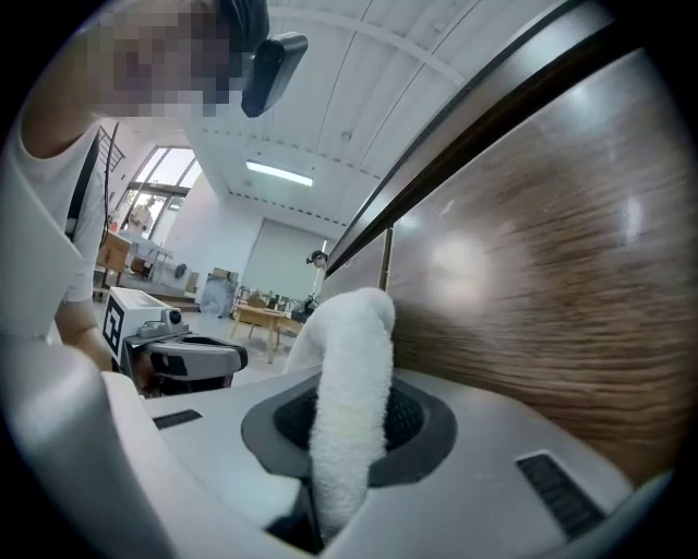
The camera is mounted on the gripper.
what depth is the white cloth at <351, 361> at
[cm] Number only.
7.1

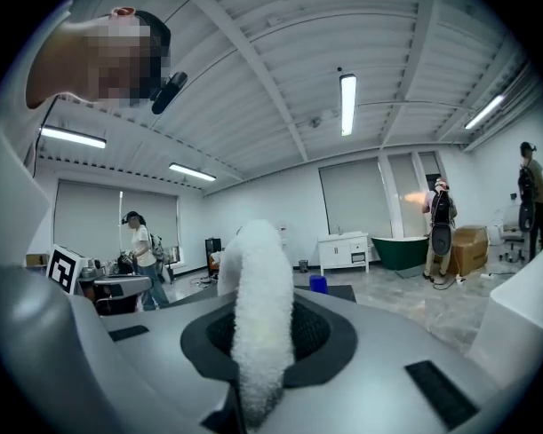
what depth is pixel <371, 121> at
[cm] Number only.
208.1

